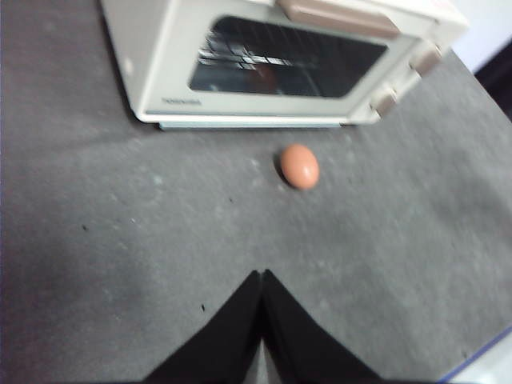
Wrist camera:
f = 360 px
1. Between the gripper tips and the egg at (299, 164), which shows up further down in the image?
The gripper tips.
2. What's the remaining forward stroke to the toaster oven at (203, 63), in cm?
25.2 centimetres.
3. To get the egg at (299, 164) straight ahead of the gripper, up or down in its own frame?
Down.
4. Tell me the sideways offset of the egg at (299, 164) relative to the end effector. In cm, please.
4.5 centimetres to the right.
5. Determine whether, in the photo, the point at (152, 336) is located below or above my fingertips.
Below.
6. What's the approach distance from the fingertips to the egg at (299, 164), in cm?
32.4 centimetres.
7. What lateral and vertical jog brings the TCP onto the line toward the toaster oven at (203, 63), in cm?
5.5 centimetres to the left, 6.5 centimetres up.
